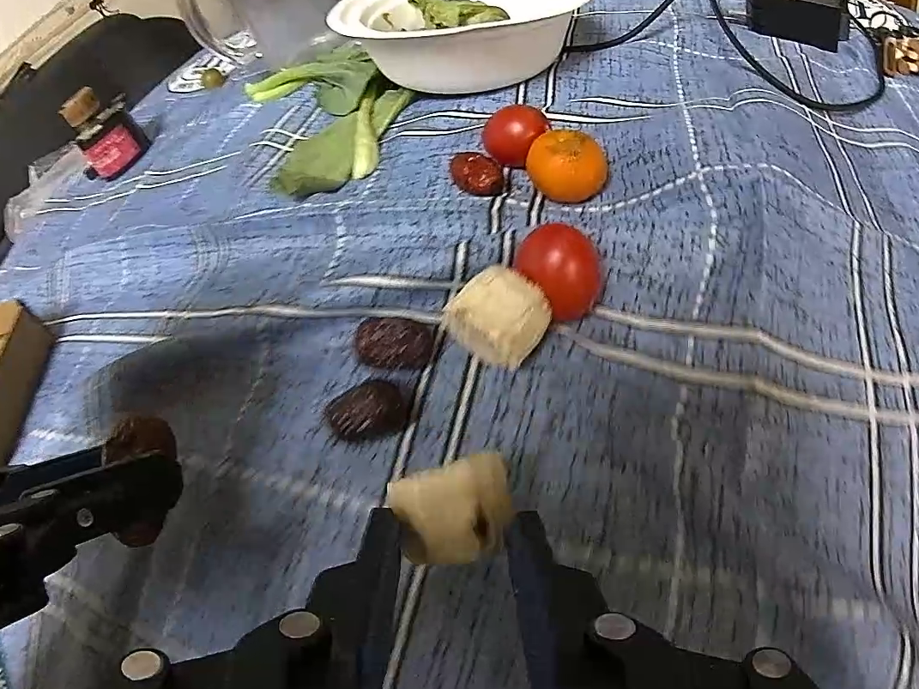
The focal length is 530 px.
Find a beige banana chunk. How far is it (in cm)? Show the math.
Location: (451, 521)
Opposite edges: (440, 467), (470, 562)
Size in pixels = √((470 - 440)² + (562 - 467)²) = 100 px
Actual size ≈ 2.5 cm
Depth = focal length · actual size / size in pixels = 530 · 2.5 / 100 = 13.2 cm
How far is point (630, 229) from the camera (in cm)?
17.6
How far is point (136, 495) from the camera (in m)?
0.134
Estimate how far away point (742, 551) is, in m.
0.119
